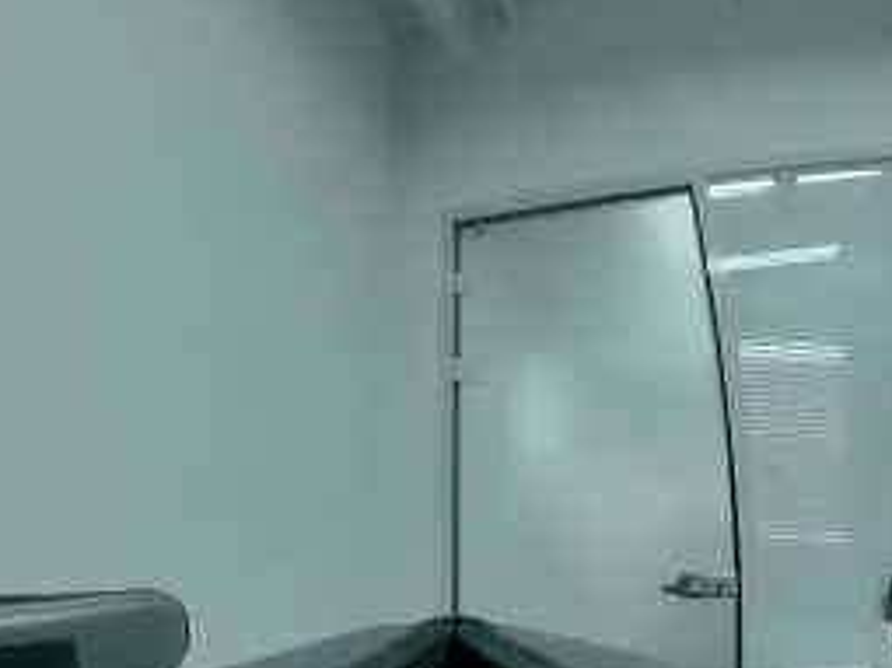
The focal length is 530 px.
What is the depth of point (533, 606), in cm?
160.7
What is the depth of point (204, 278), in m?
1.21
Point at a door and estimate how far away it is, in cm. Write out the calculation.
Location: (585, 438)
Edge pixels: (454, 435), (730, 431)
Span in pixels = sqrt((730 - 454)**2 + (435 - 431)**2) = 276 px
Physical span ~ 91.7 cm
Depth = focal length * physical span / span in pixels = 530 * 91.7 / 276 = 176.1 cm
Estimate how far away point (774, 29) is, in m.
1.78
